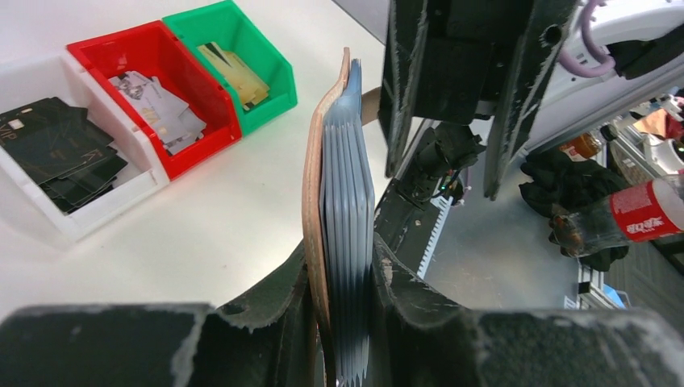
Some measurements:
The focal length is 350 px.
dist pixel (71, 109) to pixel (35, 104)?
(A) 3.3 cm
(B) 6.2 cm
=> A
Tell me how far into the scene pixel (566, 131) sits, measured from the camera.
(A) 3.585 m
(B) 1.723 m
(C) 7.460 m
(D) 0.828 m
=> D
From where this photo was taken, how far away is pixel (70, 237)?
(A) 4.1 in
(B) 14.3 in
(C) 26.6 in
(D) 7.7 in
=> B
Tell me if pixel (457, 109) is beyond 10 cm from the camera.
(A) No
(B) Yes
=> B
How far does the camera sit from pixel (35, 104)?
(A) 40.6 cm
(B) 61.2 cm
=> A
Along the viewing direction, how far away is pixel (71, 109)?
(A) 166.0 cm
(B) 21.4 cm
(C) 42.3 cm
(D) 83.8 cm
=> C
